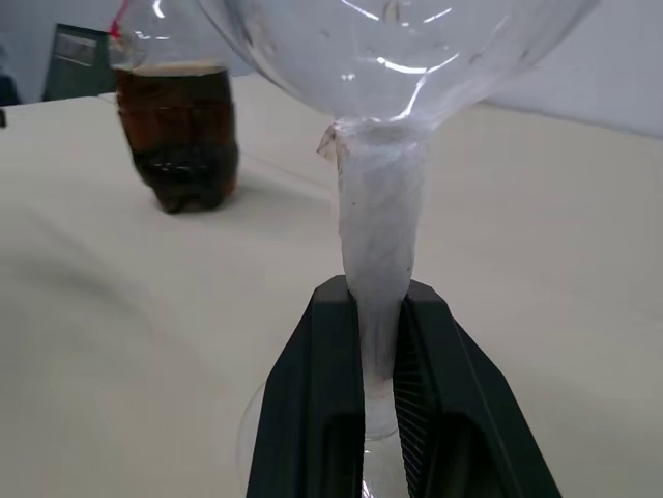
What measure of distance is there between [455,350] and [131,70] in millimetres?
235

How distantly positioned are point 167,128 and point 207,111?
26 millimetres

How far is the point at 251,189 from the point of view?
0.31m

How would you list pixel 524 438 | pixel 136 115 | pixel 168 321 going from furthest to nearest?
pixel 136 115 > pixel 168 321 > pixel 524 438

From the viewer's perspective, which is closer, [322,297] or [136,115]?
[322,297]

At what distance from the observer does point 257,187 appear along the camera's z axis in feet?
1.02

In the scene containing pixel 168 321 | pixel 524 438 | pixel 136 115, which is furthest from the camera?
pixel 136 115

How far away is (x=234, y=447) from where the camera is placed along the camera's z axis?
0.13 metres

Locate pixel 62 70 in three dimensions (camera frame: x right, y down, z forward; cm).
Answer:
(-52.9, -36.2, 79.9)

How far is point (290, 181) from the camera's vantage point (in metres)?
0.32

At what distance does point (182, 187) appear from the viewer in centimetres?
25.6

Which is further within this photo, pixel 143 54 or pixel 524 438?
pixel 143 54

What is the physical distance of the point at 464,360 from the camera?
65 millimetres

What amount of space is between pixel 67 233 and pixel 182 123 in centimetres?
9.8

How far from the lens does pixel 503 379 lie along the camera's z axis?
0.06m

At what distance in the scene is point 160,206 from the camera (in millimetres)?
281

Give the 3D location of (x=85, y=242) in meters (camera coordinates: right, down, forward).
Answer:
(-0.143, -0.005, 0.238)

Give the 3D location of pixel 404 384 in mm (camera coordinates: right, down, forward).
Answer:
(14, 24, 73)

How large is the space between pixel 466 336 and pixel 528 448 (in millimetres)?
19

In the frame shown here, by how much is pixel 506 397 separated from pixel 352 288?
0.03m

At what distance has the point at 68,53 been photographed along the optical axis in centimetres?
78.8

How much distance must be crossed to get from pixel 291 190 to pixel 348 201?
0.24 meters
